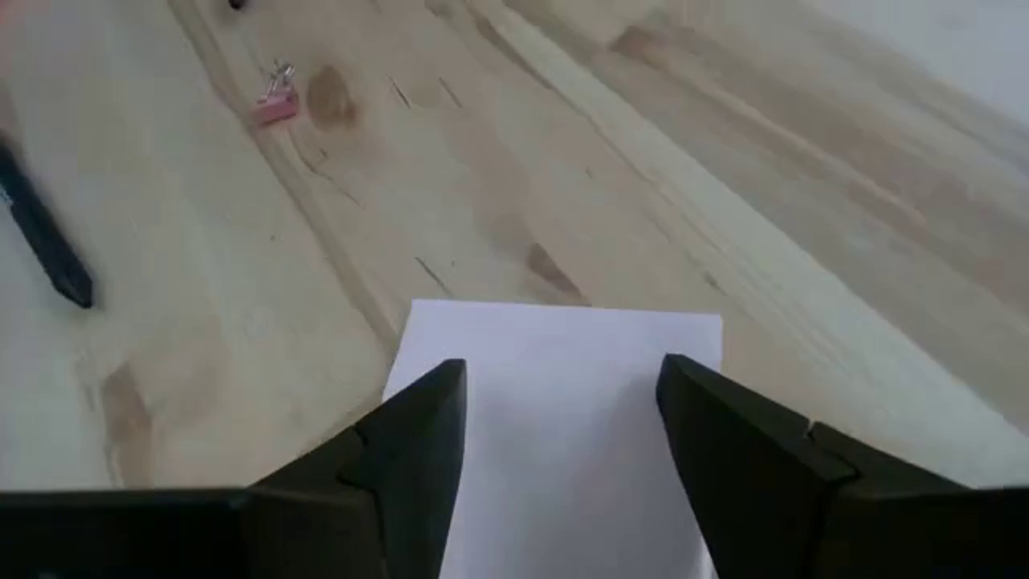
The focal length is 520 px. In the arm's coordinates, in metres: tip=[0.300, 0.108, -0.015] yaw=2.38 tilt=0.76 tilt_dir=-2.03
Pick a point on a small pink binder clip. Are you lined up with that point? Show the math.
Small pink binder clip: pixel (277, 106)
Going straight down, the gripper lands at: (577, 381)
Gap right in the picture: about -0.088 m
Gap up in the picture: about 0.088 m
Picture right, in the arm's axes = (cos(yaw), sin(yaw)) = (cos(2.38), sin(2.38)) = (-0.724, 0.690)
Picture up, in the arm's axes = (-sin(yaw), cos(yaw)) = (-0.690, -0.724)
Move = gap right * picture right + gap up * picture up = -0.088 * (-0.724, 0.690) + 0.088 * (-0.690, -0.724) = (0.003, -0.124) m
New position = tip + move = (0.300, 0.108) + (0.003, -0.124) = (0.303, -0.016) m
Distance to move = sqrt(0.003^2 + (-0.124)^2) = 0.124 m
Lined up (within 0.02 m)? 0.124 >= 0.02, so no
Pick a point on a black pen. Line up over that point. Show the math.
Black pen: pixel (69, 279)
Going straight down, the gripper lands at: (577, 381)
Gap right in the picture: about -0.147 m
Gap up in the picture: about 0.035 m
Picture right, in the arm's axes = (cos(yaw), sin(yaw)) = (cos(2.38), sin(2.38)) = (-0.724, 0.690)
Picture up, in the arm's axes = (-sin(yaw), cos(yaw)) = (-0.690, -0.724)
Move = gap right * picture right + gap up * picture up = -0.147 * (-0.724, 0.690) + 0.035 * (-0.690, -0.724) = (0.082, -0.127) m
New position = tip + move = (0.300, 0.108) + (0.082, -0.127) = (0.382, -0.019) m
Distance to move = sqrt(0.082^2 + (-0.127)^2) = 0.151 m
Already lined up (within 0.02 m)? 0.151 >= 0.02, so no
